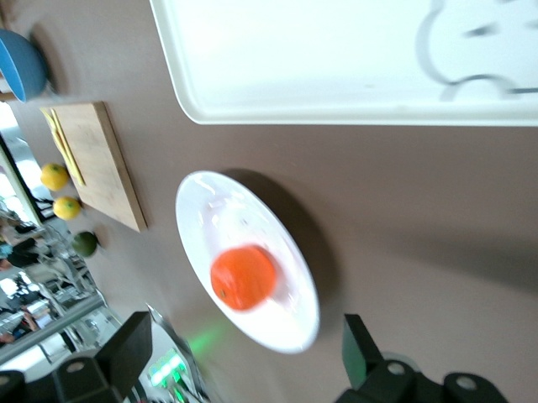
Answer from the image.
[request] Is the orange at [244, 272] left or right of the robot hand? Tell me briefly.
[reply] Should be left.
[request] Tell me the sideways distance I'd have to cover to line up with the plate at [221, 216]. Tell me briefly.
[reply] About 0.046 m left, I think.
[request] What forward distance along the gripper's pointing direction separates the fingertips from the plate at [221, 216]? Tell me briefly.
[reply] The plate at [221, 216]: 0.227 m.
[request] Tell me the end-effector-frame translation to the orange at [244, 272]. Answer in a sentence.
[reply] You'd move 0.016 m left, 0.033 m down and 0.171 m forward.
